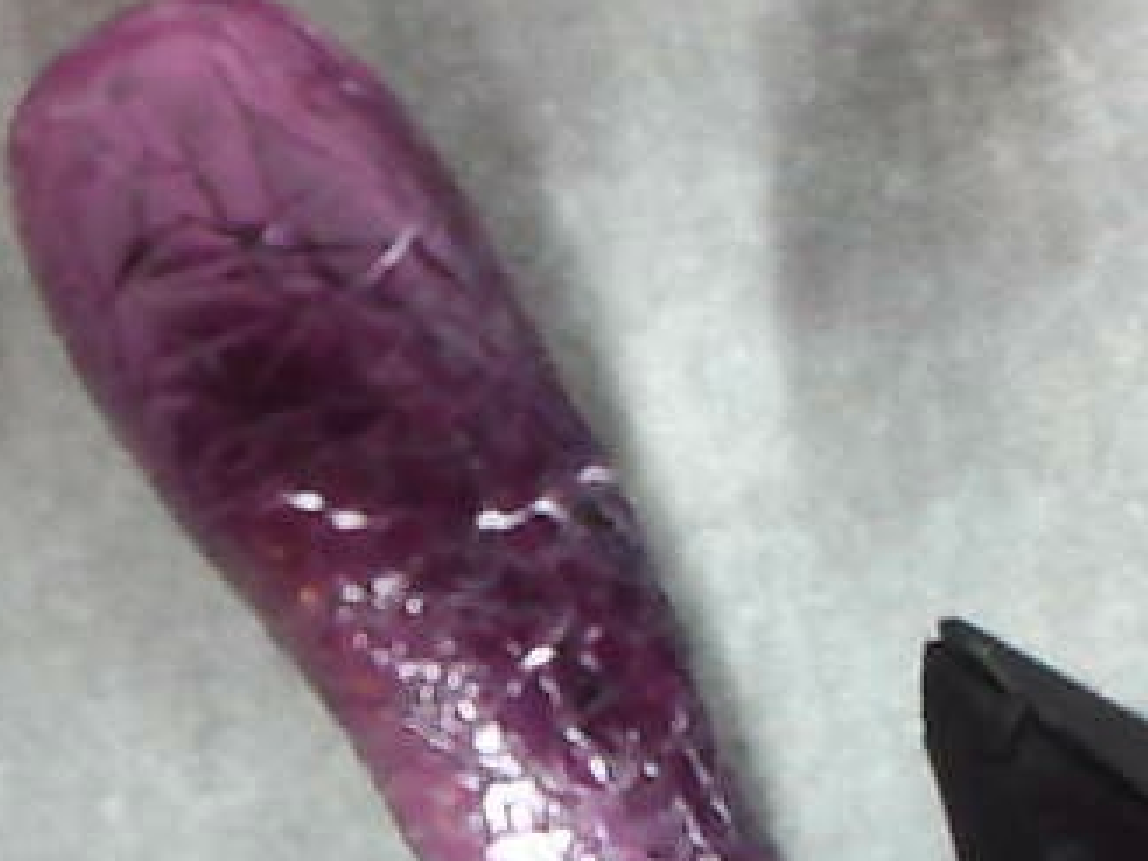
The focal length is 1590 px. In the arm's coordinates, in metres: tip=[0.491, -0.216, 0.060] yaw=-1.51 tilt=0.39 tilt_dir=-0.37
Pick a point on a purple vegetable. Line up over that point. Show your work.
Purple vegetable: at (407, 572)
Spot straight below the gripper: (431, 659)
Offset right in the image ≈ -0.003 m
Offset up in the image ≈ 0.007 m
Image right, in the arm's axes = (cos(yaw), sin(yaw)) = (cos(-1.51), sin(-1.51)) = (0.061, -0.998)
Image up, in the arm's axes = (-sin(yaw), cos(yaw)) = (0.998, 0.061)
Move = offset right * image right + offset up * image up = -0.003 * (0.061, -0.998) + 0.007 * (0.998, 0.061) = (0.007, 0.003) m
Goal = tip + move = (0.491, -0.216) + (0.007, 0.003) = (0.498, -0.213) m
Length of the move = sqrt(0.007^2 + 0.003^2) = 0.008 m
Lined up before moving (within 0.02 m)? 0.008 < 0.02, so yes
